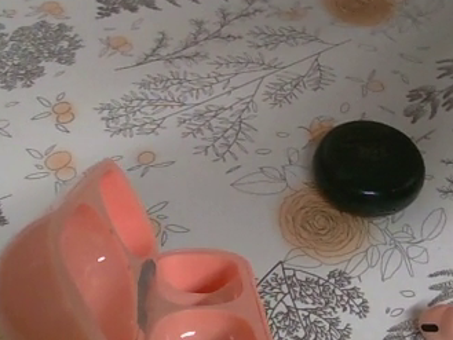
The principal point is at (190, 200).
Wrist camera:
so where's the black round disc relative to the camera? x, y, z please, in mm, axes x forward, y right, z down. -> [232, 77, -16]
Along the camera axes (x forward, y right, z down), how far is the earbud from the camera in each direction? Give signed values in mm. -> [193, 92, 45]
